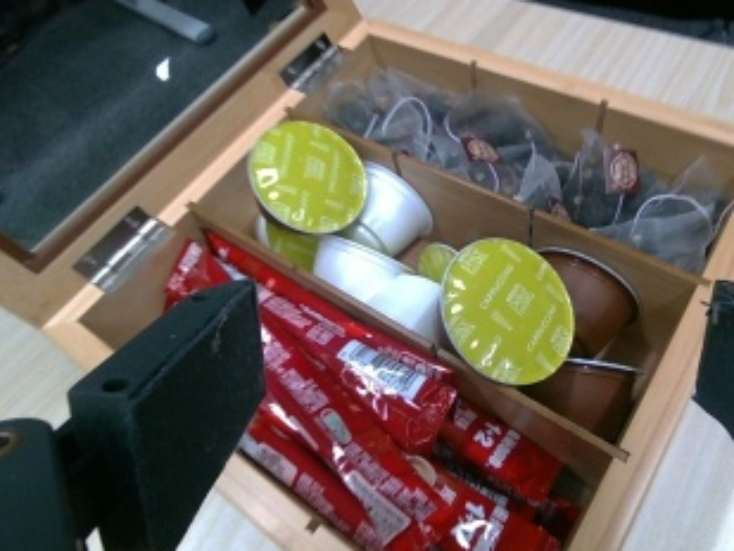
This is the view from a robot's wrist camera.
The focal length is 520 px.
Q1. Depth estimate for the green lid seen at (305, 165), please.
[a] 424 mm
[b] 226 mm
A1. [b]

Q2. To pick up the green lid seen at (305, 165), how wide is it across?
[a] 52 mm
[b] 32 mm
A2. [a]

